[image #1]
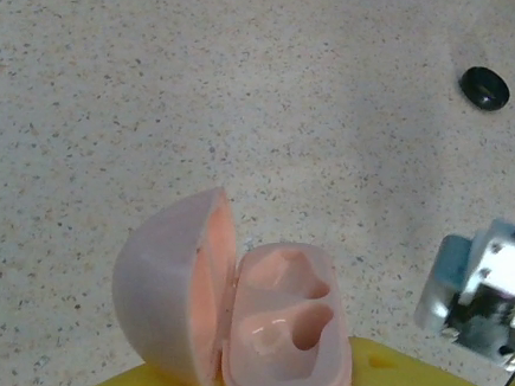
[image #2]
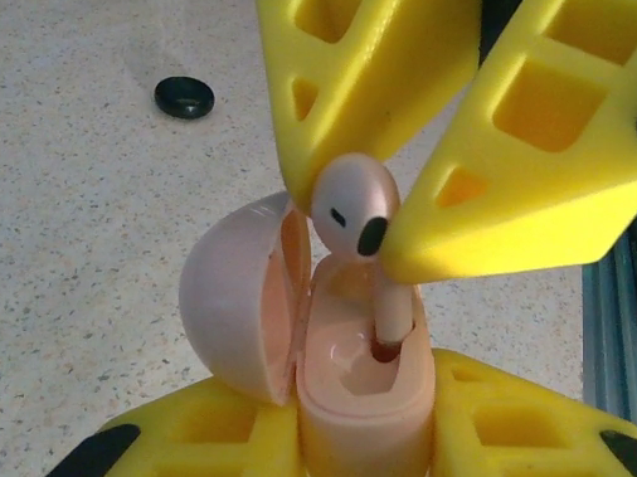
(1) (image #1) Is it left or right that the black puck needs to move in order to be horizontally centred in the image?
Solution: left
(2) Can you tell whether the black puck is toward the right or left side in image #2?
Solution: left
